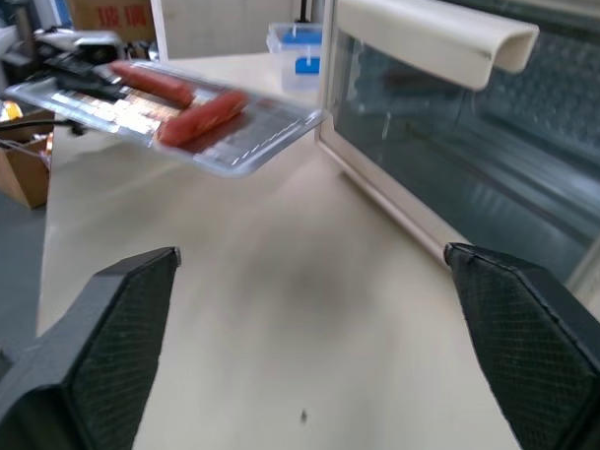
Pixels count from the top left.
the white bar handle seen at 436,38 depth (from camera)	19.4cm
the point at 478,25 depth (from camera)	18.1cm
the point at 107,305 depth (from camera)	6.6cm
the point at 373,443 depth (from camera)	18.4cm
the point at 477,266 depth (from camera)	8.8cm
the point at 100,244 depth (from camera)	30.0cm
